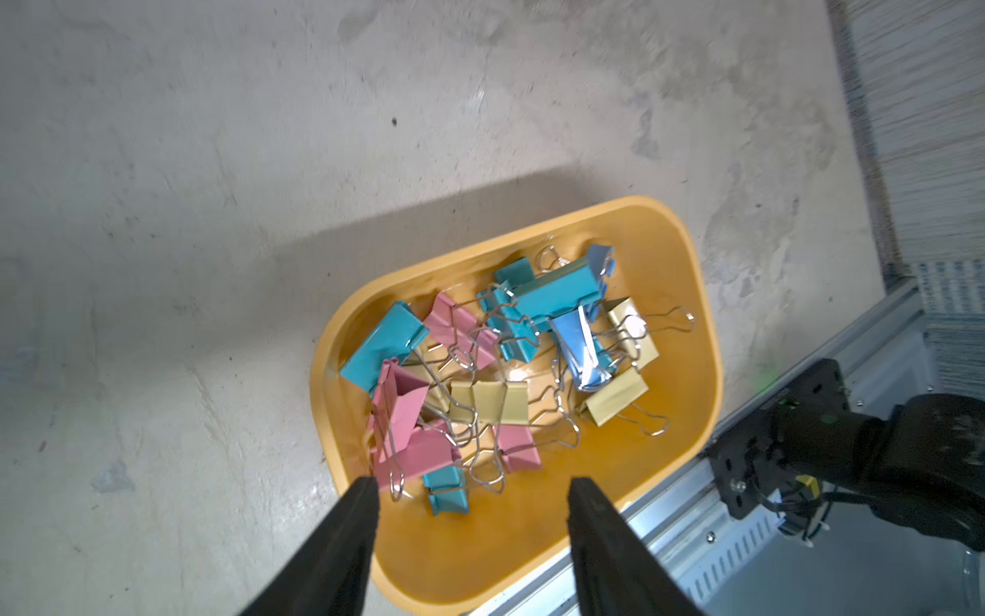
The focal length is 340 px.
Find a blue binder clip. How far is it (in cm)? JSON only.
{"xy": [398, 334], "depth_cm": 19.0}
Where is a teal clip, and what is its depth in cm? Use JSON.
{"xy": [446, 478], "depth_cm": 21.0}
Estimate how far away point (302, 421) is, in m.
0.202
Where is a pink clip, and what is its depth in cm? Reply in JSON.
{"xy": [514, 435], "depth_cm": 22.5}
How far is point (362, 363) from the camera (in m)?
0.188
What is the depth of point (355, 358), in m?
0.187
